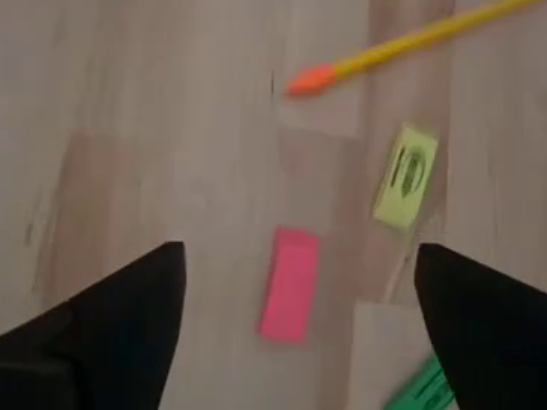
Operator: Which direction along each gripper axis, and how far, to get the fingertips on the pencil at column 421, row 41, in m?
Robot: The hand-frame displacement from the fingertips to the pencil at column 421, row 41 is 0.071 m right, 0.040 m up and 0.171 m forward.
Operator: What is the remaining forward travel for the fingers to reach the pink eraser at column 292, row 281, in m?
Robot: 0.101 m along the approach axis.
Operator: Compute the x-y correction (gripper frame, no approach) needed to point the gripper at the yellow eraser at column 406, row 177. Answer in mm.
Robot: The gripper should go 60 mm right and 24 mm down.
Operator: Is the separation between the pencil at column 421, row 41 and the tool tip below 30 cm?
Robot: yes
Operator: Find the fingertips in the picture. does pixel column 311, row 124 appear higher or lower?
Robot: Pixel column 311, row 124 is higher in the picture.
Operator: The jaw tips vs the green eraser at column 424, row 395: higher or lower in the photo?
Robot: In the photo, the jaw tips appear higher than the green eraser at column 424, row 395.
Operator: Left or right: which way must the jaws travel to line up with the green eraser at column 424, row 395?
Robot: It's right for the green eraser at column 424, row 395.
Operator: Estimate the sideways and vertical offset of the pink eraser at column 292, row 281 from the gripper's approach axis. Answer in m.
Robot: To center the pink eraser at column 292, row 281 on the tool axis, the gripper moves 0.002 m right and 0.063 m down.
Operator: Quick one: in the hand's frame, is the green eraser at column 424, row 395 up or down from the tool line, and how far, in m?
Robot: In the tool frame, the vertical correction needed to align with the green eraser at column 424, row 395 is 0.116 m down.
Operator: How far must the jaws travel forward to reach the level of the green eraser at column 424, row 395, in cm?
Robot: 8.5 cm.
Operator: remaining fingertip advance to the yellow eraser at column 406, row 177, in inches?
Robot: It's 5.3 in.
